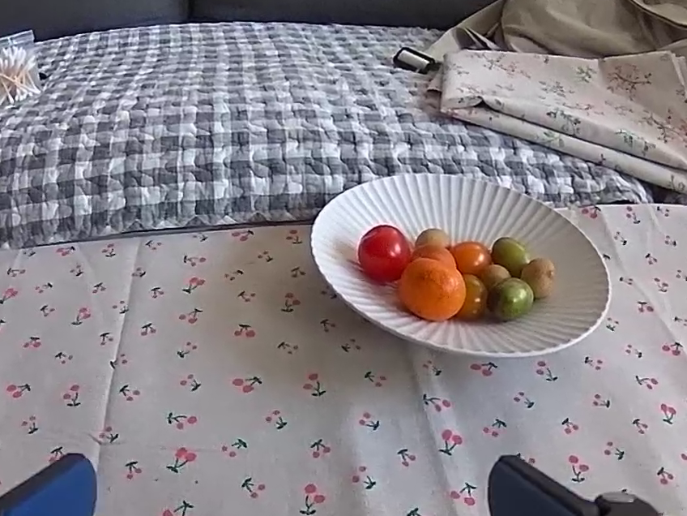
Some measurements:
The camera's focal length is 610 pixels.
Camera distance of the small tan round fruit at (x=540, y=275)? I need it in meters.
0.394m

Could you tell me the width of the orange tomato at (x=432, y=290)? I need it in meters.
0.043m

Say the depth of the red tomato at (x=382, y=250). I need it in meters.
0.399m

